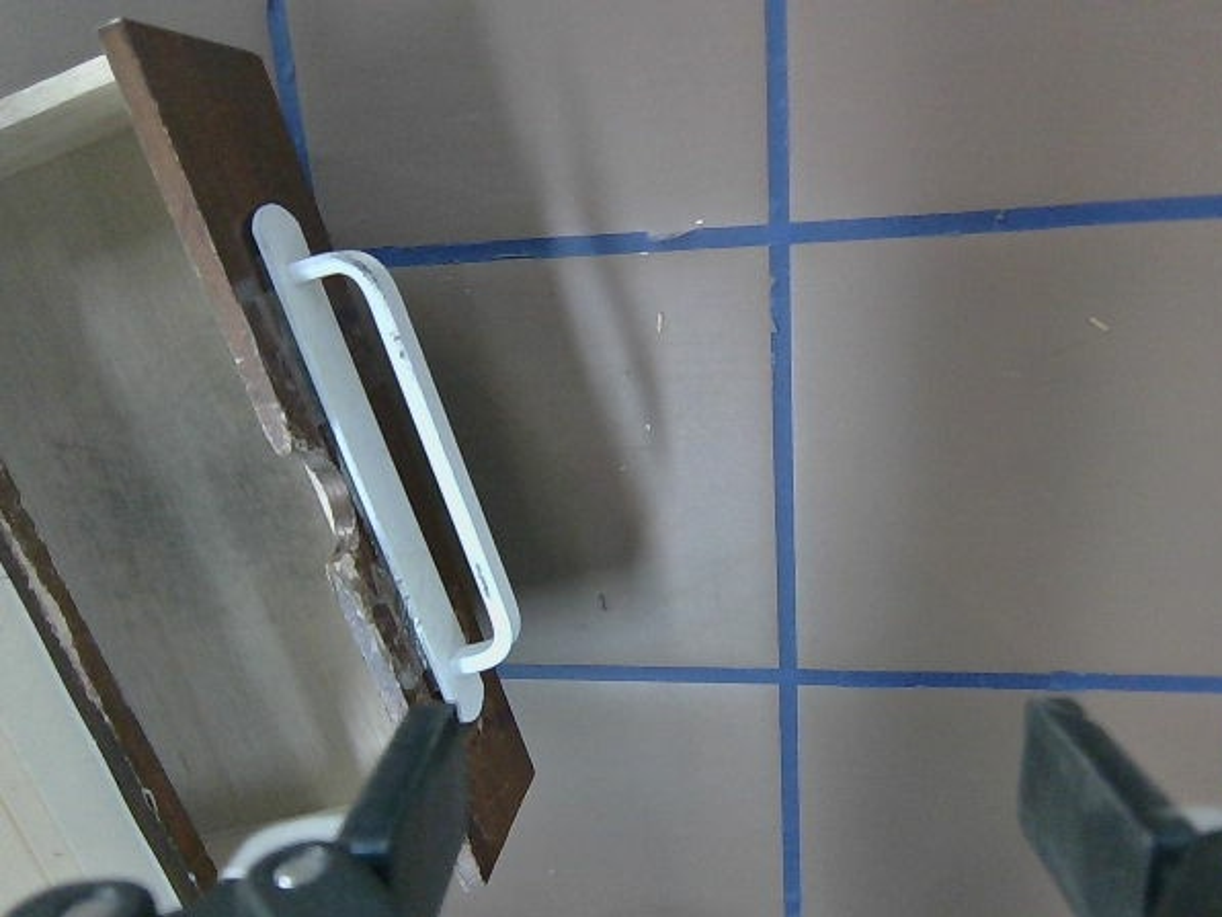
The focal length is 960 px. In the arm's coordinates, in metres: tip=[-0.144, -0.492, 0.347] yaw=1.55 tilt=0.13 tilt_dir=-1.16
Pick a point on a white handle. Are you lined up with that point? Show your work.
White handle: pixel (298, 271)
Spot straight below the gripper: (786, 396)
Offset right in the image ≈ -0.163 m
Offset up in the image ≈ 0.068 m
Image right, in the arm's axes = (cos(yaw), sin(yaw)) = (cos(1.55), sin(1.55)) = (0.021, 1.000)
Image up, in the arm's axes = (-sin(yaw), cos(yaw)) = (-1.000, 0.021)
Move = offset right × image right + offset up × image up = -0.163 × (0.021, 1.000) + 0.068 × (-1.000, 0.021) = (-0.071, -0.162) m
Goal = tip + move = (-0.144, -0.492) + (-0.071, -0.162) = (-0.215, -0.654) m
Distance to move = √((-0.071)² + (-0.162)²) = 0.177 m
Lined up (within 0.02 m)? 0.177 ≥ 0.02, so no
